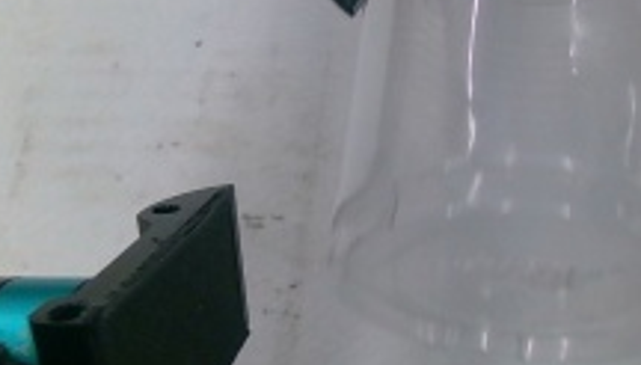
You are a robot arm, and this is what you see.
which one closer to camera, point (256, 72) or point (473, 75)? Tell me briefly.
Measured from the camera, the closer of point (256, 72) and point (473, 75) is point (473, 75).

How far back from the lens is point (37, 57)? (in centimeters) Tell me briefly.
Point (37, 57) appears at a camera distance of 30 centimetres.

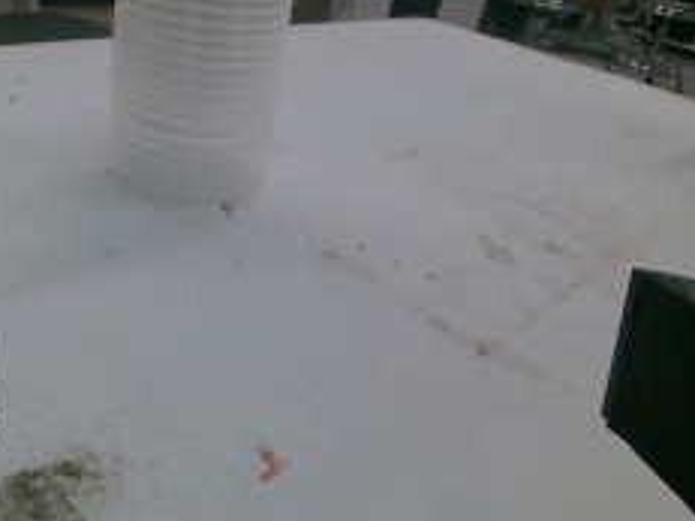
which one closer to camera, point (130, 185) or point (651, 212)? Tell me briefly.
Measured from the camera, the closer of point (130, 185) and point (651, 212) is point (130, 185).

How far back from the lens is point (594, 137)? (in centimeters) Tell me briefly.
Point (594, 137) appears at a camera distance of 47 centimetres.

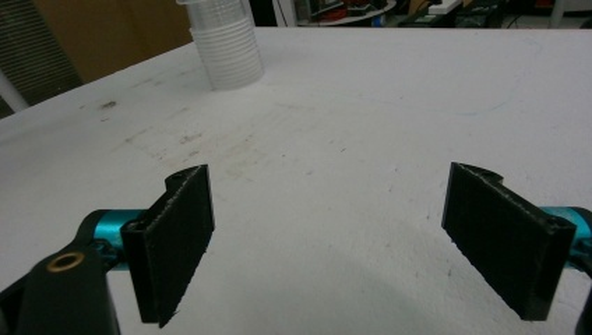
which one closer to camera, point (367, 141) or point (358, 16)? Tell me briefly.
Measured from the camera, the closer of point (367, 141) and point (358, 16) is point (367, 141).

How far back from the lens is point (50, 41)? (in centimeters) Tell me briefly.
Point (50, 41) appears at a camera distance of 142 centimetres.

